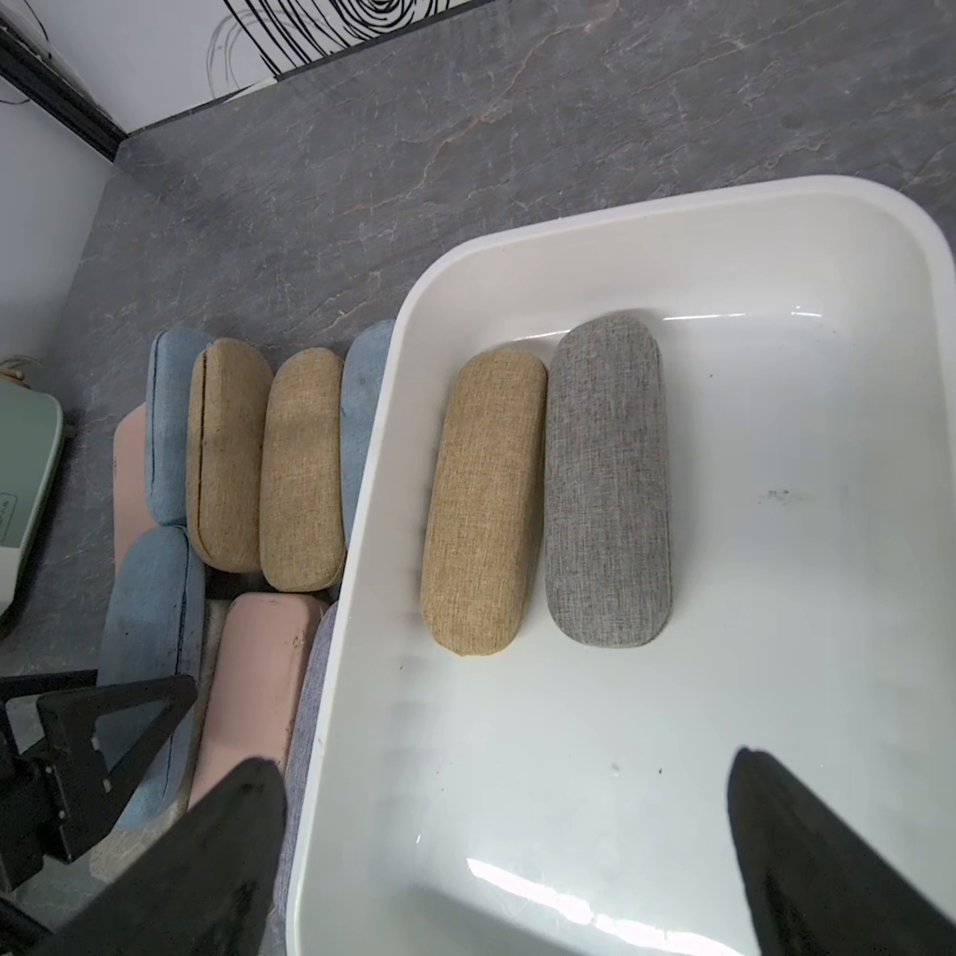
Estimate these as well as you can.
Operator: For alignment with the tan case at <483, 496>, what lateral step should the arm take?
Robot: left: 0.5 in
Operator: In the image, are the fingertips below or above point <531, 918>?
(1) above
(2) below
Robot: 1
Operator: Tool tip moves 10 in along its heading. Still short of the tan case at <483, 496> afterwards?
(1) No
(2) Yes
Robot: 1
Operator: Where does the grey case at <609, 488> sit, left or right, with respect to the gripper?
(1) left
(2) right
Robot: 2
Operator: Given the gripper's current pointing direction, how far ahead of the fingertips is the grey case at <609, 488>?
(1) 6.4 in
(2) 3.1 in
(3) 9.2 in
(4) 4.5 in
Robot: 1
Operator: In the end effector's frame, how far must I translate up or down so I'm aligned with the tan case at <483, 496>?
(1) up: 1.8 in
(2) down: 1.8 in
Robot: 2
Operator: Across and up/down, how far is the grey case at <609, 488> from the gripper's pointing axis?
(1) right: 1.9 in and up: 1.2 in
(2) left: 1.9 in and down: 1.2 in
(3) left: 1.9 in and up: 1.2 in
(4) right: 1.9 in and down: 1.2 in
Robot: 4
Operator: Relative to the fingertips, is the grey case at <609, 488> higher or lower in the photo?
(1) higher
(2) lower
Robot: 1
